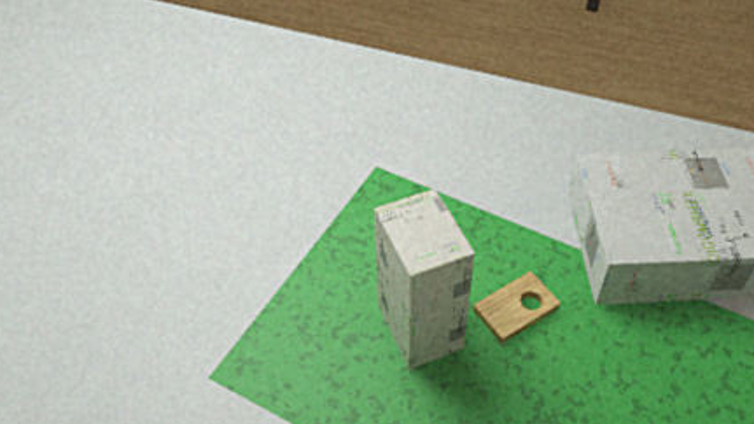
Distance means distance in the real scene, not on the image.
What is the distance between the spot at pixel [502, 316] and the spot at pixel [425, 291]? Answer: 13.8 cm
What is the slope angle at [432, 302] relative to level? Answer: 90°
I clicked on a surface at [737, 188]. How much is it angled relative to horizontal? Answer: 0°
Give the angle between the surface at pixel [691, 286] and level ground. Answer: 90°
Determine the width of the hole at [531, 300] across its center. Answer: 2.2 cm
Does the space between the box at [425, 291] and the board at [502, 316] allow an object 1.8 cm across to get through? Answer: yes
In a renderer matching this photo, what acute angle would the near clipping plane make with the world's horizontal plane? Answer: 40°
